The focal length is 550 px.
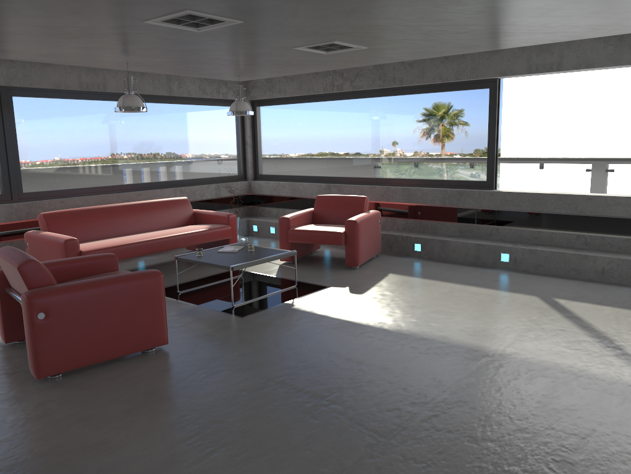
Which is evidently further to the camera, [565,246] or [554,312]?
[565,246]

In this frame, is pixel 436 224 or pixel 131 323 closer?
pixel 131 323

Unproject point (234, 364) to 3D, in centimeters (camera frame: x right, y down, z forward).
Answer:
(-63, 98, 423)

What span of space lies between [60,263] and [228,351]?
1751mm

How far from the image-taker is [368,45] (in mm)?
5645

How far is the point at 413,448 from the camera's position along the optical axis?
9.94 ft

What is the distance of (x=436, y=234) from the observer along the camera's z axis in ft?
26.3

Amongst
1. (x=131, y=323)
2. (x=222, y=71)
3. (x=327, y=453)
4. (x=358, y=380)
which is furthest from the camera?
(x=222, y=71)

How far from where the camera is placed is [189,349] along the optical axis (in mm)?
4546

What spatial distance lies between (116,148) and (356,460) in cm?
685

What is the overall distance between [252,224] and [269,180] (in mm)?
922

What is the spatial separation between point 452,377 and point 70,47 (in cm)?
467

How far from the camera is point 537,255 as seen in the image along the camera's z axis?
268 inches

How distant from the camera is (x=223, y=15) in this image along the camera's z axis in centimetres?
417

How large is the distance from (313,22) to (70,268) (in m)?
3.02

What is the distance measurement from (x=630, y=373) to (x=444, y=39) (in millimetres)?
3426

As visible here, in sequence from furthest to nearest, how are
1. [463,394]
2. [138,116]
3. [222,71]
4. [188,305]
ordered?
[138,116] > [222,71] > [188,305] > [463,394]

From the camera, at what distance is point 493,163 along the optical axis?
24.6 feet

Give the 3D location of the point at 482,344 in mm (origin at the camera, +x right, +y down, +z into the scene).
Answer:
(1381, 889, 4520)

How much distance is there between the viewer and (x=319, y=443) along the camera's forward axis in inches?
122

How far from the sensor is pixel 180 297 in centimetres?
609

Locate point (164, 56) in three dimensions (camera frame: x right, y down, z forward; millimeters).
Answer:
(-1668, -1991, 6035)

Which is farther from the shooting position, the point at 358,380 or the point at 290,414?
the point at 358,380
